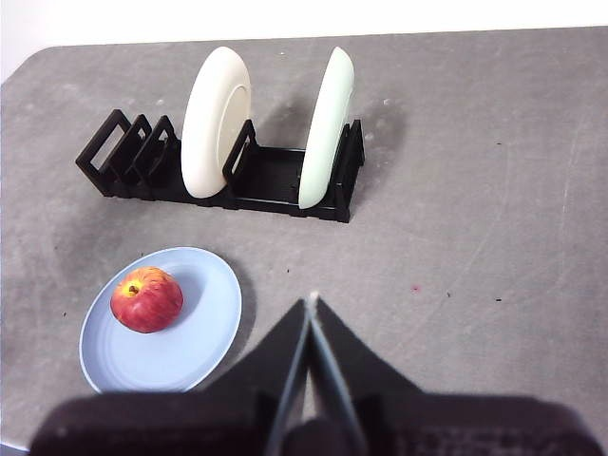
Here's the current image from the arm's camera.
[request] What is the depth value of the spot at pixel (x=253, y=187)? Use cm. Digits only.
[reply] 63.0
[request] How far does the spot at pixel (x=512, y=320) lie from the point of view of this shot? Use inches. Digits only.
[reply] 18.4
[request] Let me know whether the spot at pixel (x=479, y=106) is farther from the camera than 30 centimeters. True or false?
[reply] True
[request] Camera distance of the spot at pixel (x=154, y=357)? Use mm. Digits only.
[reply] 502
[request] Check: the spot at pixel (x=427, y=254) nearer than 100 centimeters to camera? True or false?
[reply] True
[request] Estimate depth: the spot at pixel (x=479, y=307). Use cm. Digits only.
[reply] 48.2
